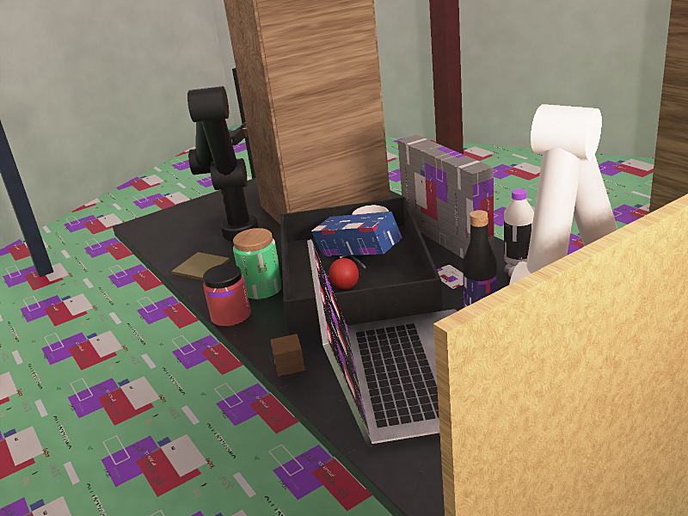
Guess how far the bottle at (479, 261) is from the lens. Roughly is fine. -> 1.2m
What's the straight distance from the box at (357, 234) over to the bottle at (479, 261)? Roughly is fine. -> 0.4m
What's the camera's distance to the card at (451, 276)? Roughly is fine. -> 1.5m
